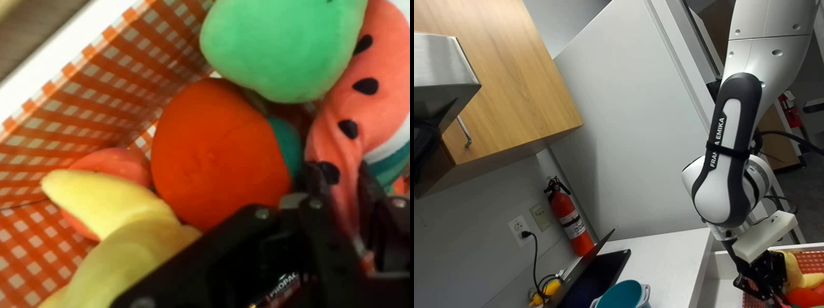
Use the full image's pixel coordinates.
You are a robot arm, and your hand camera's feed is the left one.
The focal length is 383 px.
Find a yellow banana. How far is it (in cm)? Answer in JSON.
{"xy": [120, 247], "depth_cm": 14.0}
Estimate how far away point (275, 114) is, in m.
0.182
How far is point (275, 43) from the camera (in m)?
0.144
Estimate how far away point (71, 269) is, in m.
0.198
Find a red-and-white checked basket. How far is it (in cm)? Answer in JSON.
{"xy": [99, 69], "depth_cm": 15.6}
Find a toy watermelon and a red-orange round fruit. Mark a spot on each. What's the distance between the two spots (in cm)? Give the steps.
Toy watermelon: pixel (386, 91), depth ≈ 15.6 cm
Red-orange round fruit: pixel (216, 158), depth ≈ 16.7 cm
Difference in the image plane ≈ 7.6 cm
Depth difference = 16.7 − 15.6 = 1.1 cm
Distance = √(difference in the image plane² + depth difference²) = √(7.6² + 1.1²) = 7.7 cm
